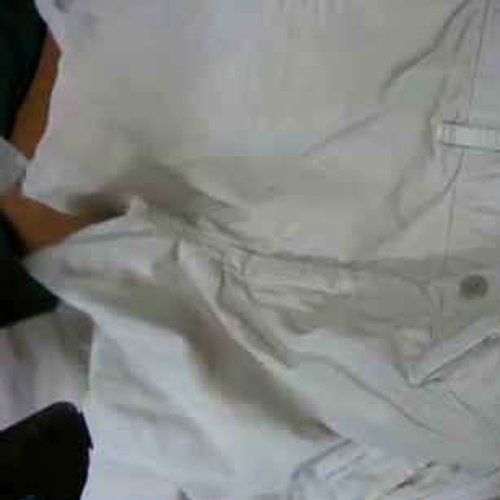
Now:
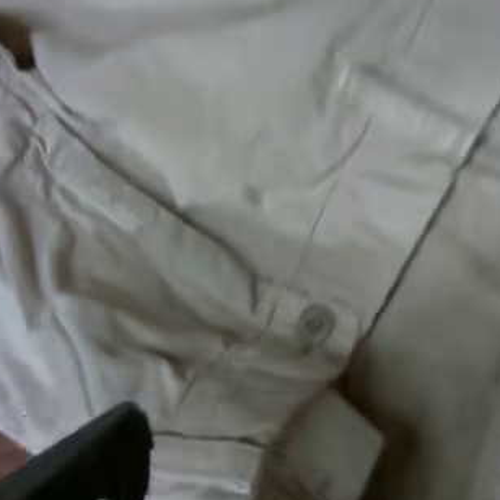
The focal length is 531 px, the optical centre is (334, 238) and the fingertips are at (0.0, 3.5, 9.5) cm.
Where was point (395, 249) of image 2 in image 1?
out of view
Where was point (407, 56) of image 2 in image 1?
[471, 108]
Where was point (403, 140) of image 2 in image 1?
[486, 152]
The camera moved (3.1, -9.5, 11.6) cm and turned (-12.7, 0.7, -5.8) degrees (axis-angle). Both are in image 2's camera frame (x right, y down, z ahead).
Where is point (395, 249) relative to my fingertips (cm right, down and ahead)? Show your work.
In image 1: out of view, so can't triangulate
Depth by eye: about 22.6 cm
Right of the camera = (x - centre x) * depth / focal length = (395 - 334) * 22.6 / 531 = 2.6 cm
Down from the camera = (y - centre y) * depth / focal length = (249 - 238) * 22.6 / 531 = 0.5 cm
From the fingertips = (right, down, depth) - fingertips = (2.6, 0.5, 22.6) - (0.0, 3.5, 9.5) = (2.6, -3.0, 13.1) cm
Is that point where the fingertips would close? no
